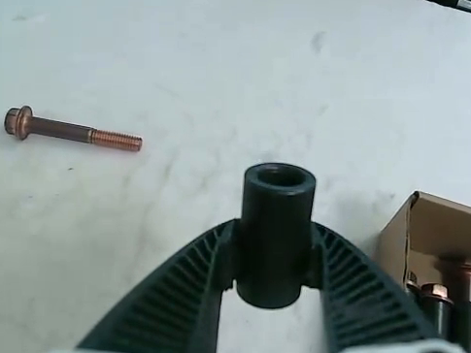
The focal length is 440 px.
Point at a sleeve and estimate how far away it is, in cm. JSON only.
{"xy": [277, 234], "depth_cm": 12.1}
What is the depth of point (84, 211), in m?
0.24
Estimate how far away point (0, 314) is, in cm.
20.5
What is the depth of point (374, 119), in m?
0.34
